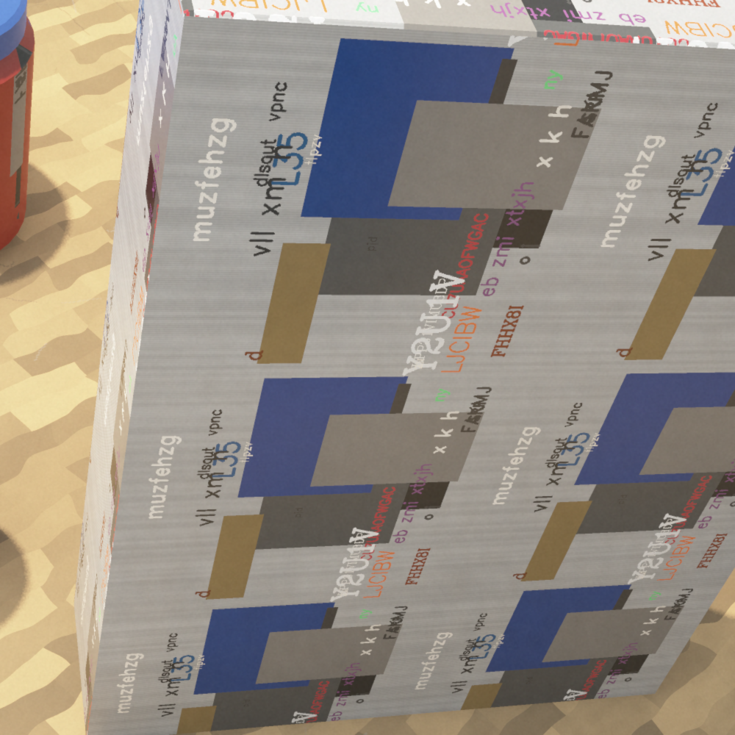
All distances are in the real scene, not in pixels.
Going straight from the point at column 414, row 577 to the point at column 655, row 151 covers 0.159 metres.
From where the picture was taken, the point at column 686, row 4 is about 0.314 metres away.
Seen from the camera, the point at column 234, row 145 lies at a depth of 0.297 metres.
